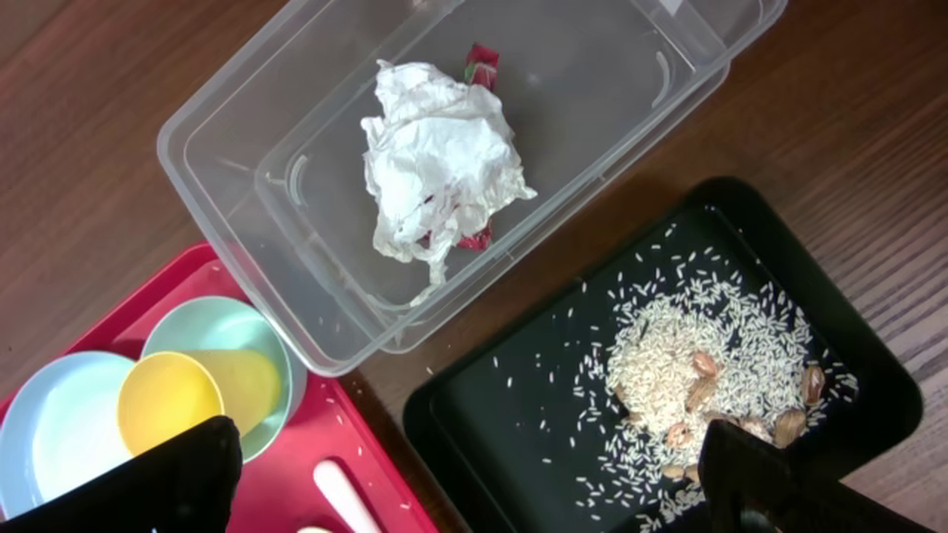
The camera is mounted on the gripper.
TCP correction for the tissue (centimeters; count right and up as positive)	-2, 0
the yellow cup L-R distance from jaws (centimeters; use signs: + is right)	-19
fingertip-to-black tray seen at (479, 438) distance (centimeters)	27
